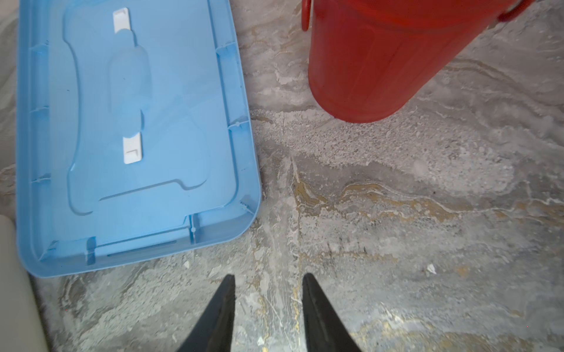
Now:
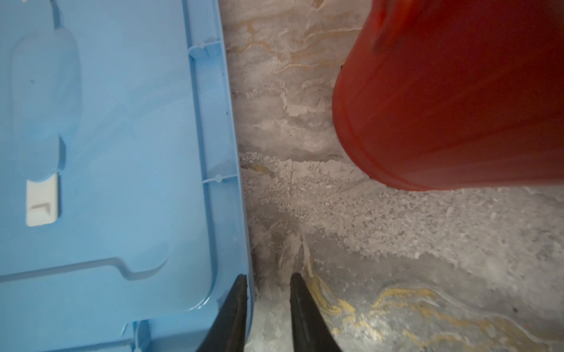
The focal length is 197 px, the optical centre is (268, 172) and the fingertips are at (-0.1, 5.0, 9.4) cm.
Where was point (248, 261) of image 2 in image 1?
[258, 175]
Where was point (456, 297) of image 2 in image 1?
[394, 187]
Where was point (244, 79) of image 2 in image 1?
[251, 64]
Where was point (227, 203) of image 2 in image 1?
[243, 141]
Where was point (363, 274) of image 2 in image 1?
[332, 178]
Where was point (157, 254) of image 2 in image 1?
[200, 174]
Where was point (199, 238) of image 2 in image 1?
[226, 163]
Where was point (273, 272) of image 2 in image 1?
[274, 182]
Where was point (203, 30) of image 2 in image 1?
[224, 36]
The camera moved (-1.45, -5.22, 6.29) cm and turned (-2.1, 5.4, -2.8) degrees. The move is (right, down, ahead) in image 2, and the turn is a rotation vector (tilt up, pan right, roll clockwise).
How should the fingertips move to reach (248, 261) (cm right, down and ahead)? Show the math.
Match in image 1: (258, 175)
Lens distortion: small
With the camera's turn undone = (258, 175) rotated by (2.1, -5.4, 2.8) degrees = (239, 167)
Parallax in y = 167 - 261 = -94 px
Pixels from centre = 167 - 172 = -5 px
Depth = (focal length * move down - pixels from centre * move ahead) / parallax = (197 * (-5.22) - (-5) * 6.29) / (-94) = (-1028.34 - (-31.45)) / (-94) = -996.89 / (-94) = 10.6 cm
Right of the camera ≈ -1.1 cm
Down from the camera ≈ 4.5 cm
From the fingertips = (right, down, depth) - fingertips = (-1.1, 4.5, 10.6) - (-0.1, 5.0, 9.4) = (-1.0, -0.5, 1.2) cm
If I closed now, would that point be between the fingertips? maybe
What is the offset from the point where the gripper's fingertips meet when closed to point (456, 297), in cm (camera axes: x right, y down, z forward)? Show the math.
Match in image 1: (394, 187)
Lens distortion: small
With the camera's turn undone = (394, 187) rotated by (2.1, -5.4, 2.8) degrees = (368, 185)
Parallax in y = 185 - 297 = -112 px
Pixels from centre = 185 - 172 = 13 px
Depth = (focal length * move down - pixels from centre * move ahead) / parallax = (197 * (-5.22) - 13 * 6.29) / (-112) = (-1028.34 - 81.77) / (-112) = -1110.11 / (-112) = 9.9 cm
Right of the camera ≈ 9.5 cm
Down from the camera ≈ 5.9 cm
From the fingertips = (right, down, depth) - fingertips = (9.5, 5.9, 9.9) - (-0.1, 5.0, 9.4) = (9.6, 0.9, 0.5) cm
If I closed now, would that point be between the fingertips? no
